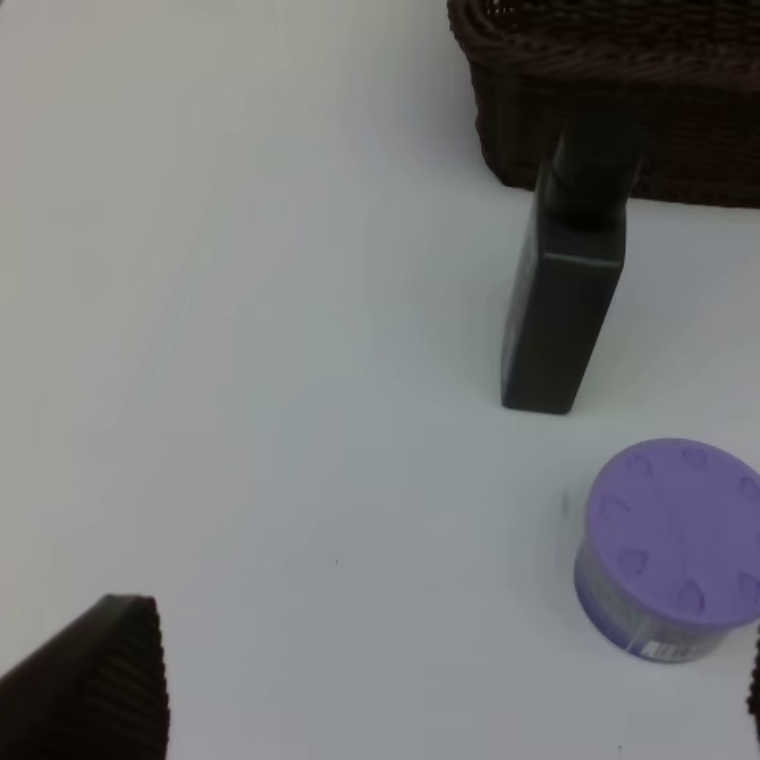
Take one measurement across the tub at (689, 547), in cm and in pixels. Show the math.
Physical size: about 8.5 cm
Opposite edges: (601, 633), (747, 466)
Size in pixels = sqrt((747 - 601)^2 + (633 - 466)^2) = 222 px
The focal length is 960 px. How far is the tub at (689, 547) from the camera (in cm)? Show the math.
Depth = focal length * physical size / size in pixels = 960 * 8.5 / 222 = 36.8 cm
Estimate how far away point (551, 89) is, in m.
0.452
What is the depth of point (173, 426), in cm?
42.4
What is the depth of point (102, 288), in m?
0.468
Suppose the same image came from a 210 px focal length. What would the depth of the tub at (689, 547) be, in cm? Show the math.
Depth = focal length * physical size / size in pixels = 210 * 8.5 / 222 = 8.0 cm
